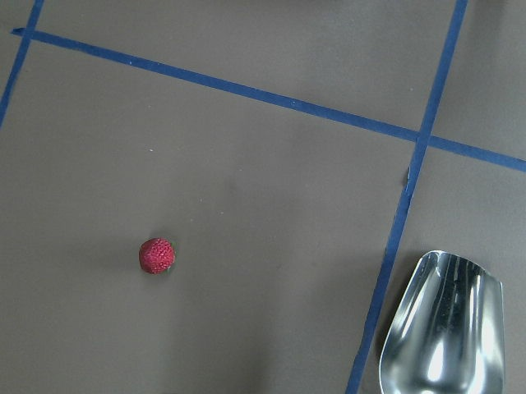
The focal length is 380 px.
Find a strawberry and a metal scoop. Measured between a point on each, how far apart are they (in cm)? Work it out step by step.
Strawberry: at (156, 254), depth ≈ 33.3 cm
Metal scoop: at (445, 341), depth ≈ 31.8 cm
Difference across the image ≈ 25.6 cm
Depth difference = 33.3 − 31.8 = 1.5 cm
Total distance = √(difference across the image² + depth difference²) = √(25.6² + 1.5²) = 25.6 cm
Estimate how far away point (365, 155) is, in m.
0.349
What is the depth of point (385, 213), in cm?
34.5
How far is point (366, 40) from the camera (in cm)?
35.7
